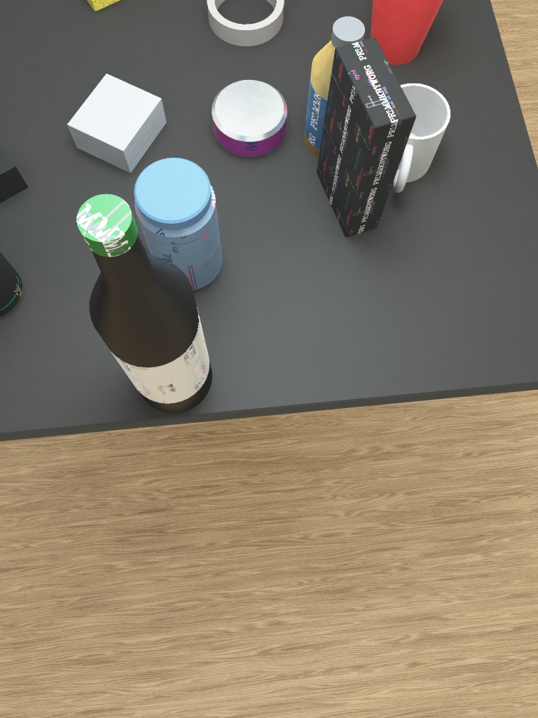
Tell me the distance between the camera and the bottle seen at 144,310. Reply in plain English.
About 15.9 inches.
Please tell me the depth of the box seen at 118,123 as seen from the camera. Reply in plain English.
Approximately 26.3 inches.
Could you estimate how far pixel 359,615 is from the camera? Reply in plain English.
It's 52.6 inches away.
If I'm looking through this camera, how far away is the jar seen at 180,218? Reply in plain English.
Roughly 20.6 inches from the viewpoint.
